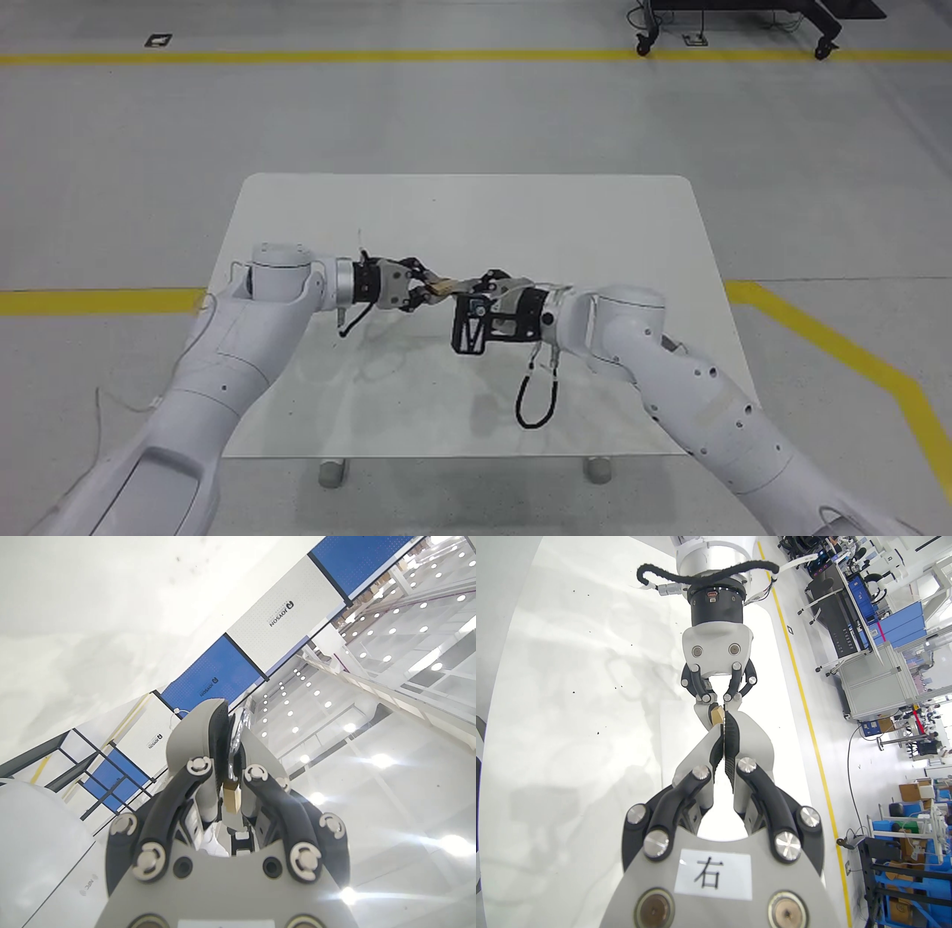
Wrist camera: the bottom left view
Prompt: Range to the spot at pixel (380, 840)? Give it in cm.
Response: 612.3 cm.

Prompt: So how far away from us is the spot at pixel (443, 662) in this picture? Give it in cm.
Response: 707.4 cm.

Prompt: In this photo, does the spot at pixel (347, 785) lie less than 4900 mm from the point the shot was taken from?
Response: No.

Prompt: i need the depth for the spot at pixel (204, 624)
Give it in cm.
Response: 35.5 cm.

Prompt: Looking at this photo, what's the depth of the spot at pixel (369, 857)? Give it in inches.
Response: 240.2 in.

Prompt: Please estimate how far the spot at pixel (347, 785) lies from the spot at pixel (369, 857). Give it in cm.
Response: 228.2 cm.

